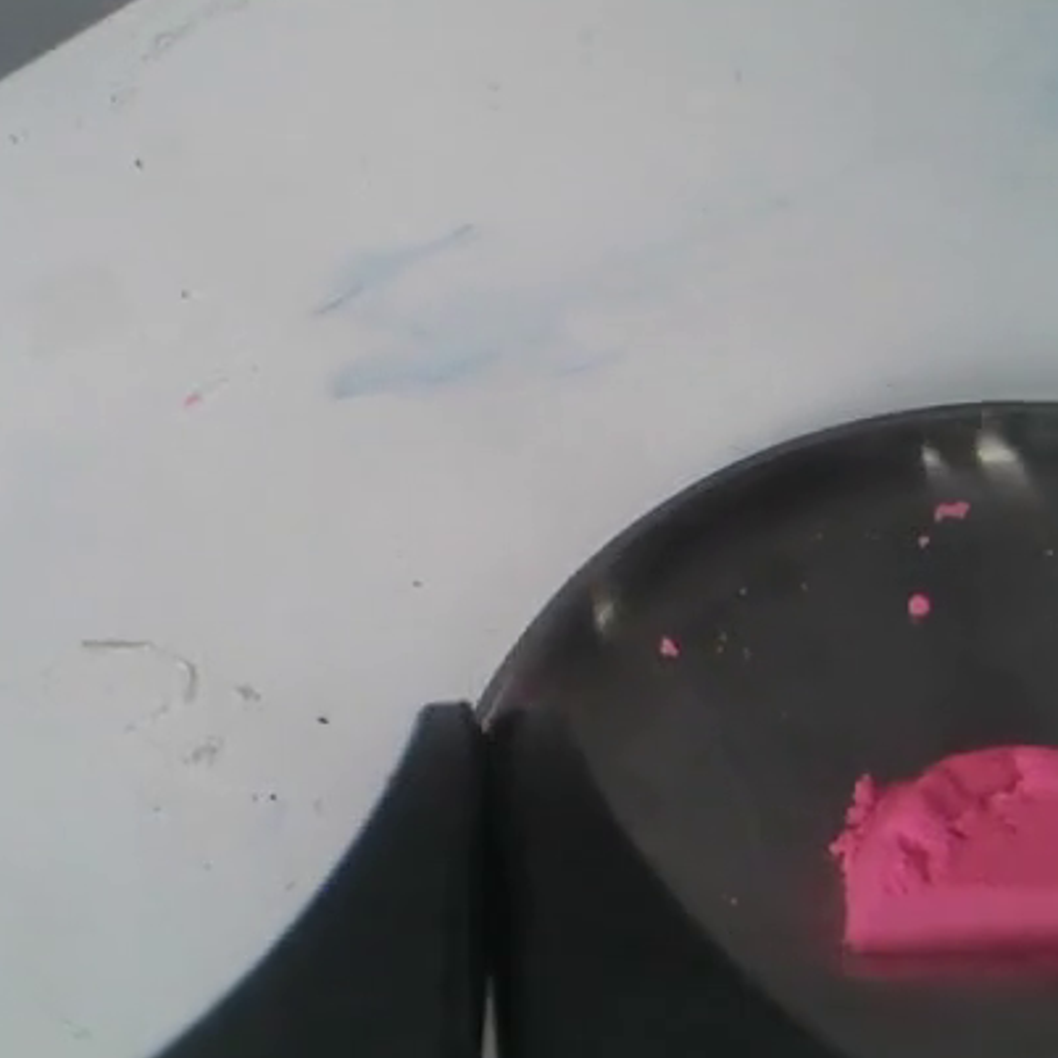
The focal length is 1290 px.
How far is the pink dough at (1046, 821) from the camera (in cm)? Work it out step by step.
True span ≈ 3.7 cm
Edges: (1040, 956), (1050, 748)
Span in pixels = sqrt((1050 - 1040)^2 + (956 - 748)^2) = 208 px
Depth = focal length * true span / span in pixels = 1290 * 3.7 / 208 = 22.9 cm
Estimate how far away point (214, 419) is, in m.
0.356
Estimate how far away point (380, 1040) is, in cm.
6.7
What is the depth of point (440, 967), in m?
0.075
